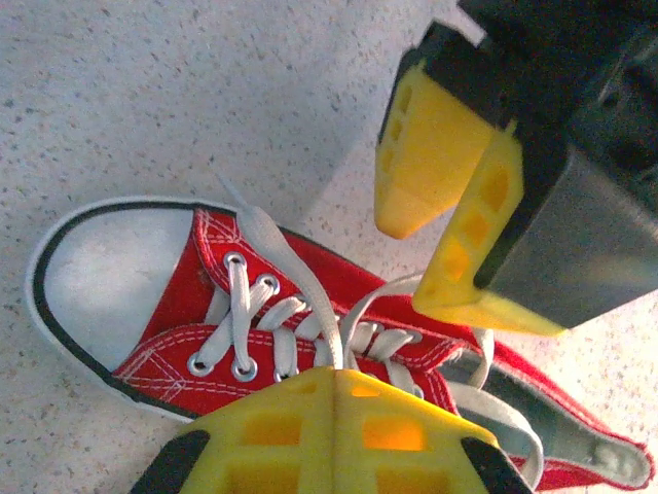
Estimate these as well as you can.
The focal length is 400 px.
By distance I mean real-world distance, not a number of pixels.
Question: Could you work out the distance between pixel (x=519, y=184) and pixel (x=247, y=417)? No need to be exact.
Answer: 73 mm

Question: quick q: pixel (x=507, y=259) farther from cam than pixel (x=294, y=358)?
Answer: No

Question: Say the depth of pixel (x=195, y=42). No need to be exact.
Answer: 226 mm

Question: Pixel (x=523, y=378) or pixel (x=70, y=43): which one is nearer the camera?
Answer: Pixel (x=523, y=378)

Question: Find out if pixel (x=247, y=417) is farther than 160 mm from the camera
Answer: No

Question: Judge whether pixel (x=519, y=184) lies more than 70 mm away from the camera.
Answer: Yes

